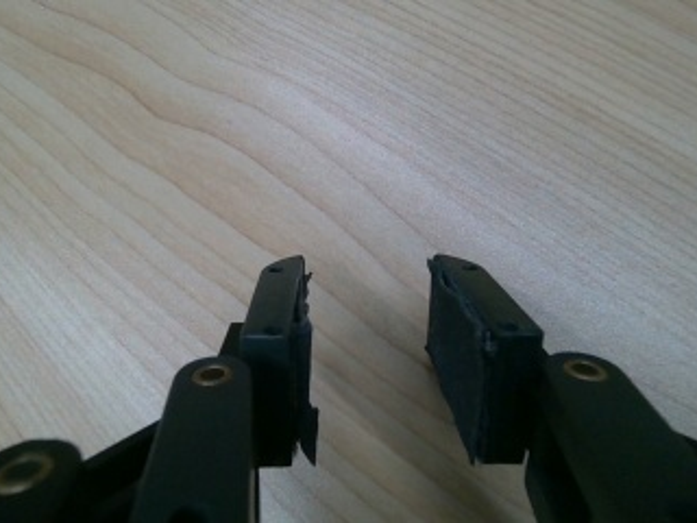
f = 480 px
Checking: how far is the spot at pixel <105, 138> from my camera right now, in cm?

14.4 cm

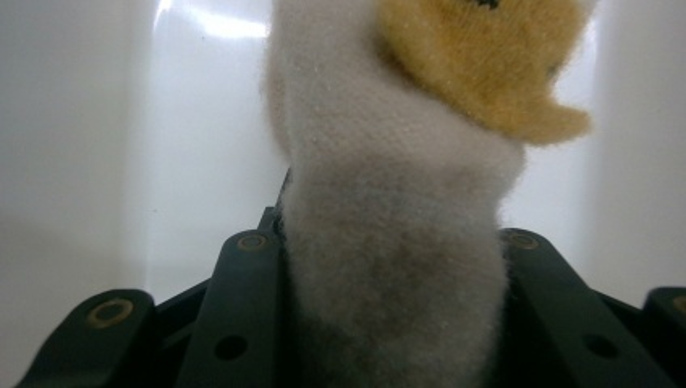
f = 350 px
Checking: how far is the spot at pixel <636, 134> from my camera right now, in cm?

15.4 cm

